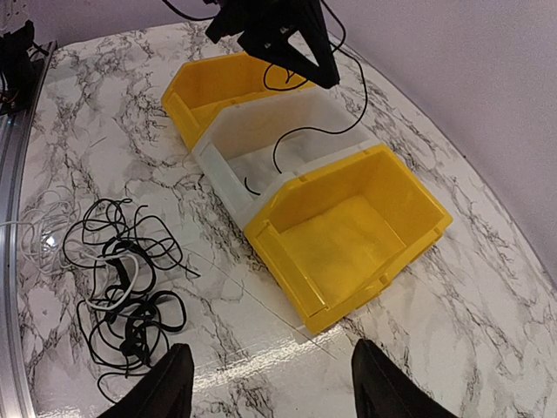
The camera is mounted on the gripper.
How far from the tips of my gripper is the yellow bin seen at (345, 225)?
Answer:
0.263m
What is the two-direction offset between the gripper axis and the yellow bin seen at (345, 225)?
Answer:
right: 0.085m and down: 0.081m
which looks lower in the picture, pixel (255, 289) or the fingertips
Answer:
the fingertips
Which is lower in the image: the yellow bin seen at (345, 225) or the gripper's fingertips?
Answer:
the gripper's fingertips
